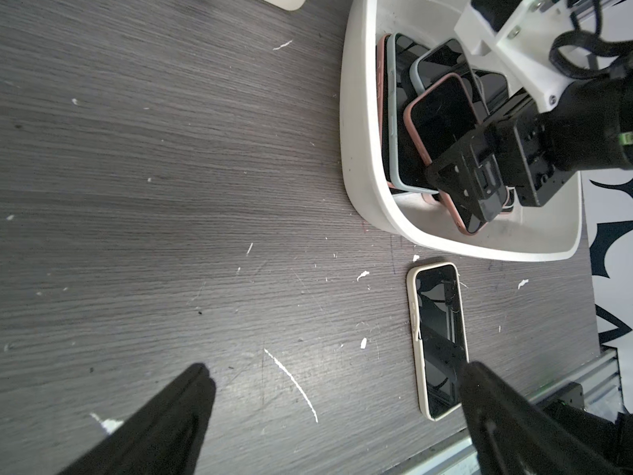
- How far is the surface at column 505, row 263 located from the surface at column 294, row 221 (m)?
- 0.324m
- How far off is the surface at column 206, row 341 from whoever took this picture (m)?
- 0.195m
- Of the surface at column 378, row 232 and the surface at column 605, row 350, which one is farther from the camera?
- the surface at column 605, row 350
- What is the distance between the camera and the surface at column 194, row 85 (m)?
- 0.201m
